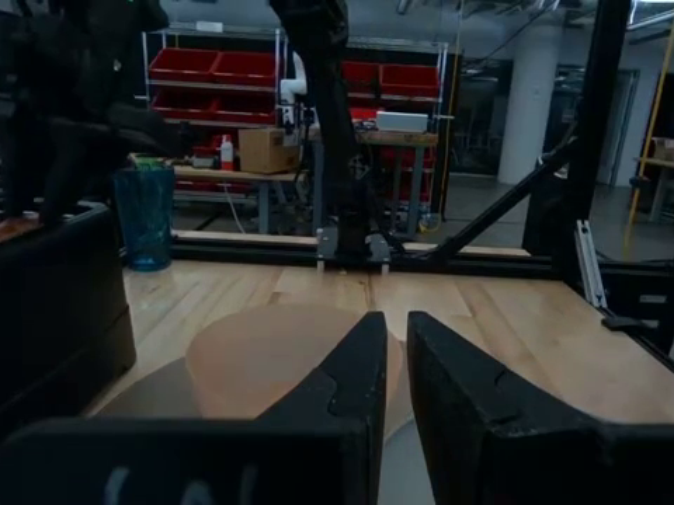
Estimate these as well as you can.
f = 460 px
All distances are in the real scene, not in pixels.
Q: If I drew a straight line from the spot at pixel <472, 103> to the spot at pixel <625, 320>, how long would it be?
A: 536.4 centimetres.
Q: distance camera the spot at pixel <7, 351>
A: 31.2 centimetres.
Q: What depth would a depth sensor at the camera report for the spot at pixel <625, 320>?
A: 58.9 centimetres.
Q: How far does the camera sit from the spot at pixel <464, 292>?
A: 69.6 centimetres.
